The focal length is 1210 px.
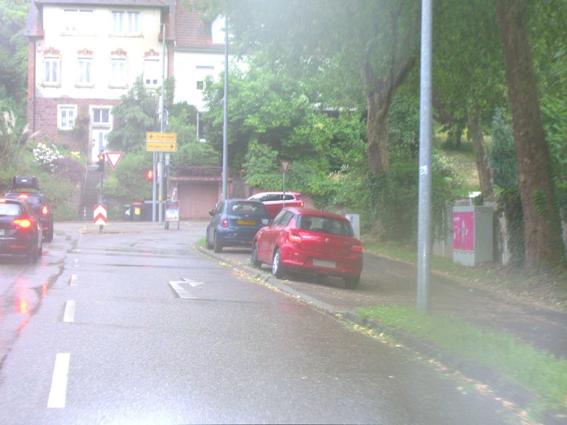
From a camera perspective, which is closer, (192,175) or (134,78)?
(192,175)

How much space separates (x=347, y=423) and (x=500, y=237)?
2382cm

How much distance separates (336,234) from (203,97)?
2176 inches

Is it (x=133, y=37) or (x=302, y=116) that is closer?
(x=302, y=116)

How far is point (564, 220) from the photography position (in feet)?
81.9

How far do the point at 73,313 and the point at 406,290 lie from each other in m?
11.0

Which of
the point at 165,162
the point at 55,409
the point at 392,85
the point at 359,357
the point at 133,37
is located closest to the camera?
the point at 55,409

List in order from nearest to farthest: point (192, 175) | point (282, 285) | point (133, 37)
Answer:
1. point (282, 285)
2. point (192, 175)
3. point (133, 37)

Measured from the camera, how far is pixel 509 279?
2724 cm

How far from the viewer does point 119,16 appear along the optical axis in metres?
77.6

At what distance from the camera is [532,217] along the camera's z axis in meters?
29.7

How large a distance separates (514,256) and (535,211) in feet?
21.3

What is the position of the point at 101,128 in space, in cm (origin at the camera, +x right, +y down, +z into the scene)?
(-1165, -533, 7743)

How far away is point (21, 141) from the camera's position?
71.5 m

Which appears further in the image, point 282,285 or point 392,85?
point 392,85

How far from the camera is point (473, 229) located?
107 ft

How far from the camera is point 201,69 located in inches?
3082

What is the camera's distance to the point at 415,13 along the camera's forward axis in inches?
1371

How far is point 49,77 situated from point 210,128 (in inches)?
424

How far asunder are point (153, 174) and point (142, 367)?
6028 centimetres

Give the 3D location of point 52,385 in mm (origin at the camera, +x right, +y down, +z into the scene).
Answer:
(-1871, 1390, 9829)

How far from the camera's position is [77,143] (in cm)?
7712

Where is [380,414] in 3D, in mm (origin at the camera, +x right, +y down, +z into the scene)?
(705, 1462, 8848)
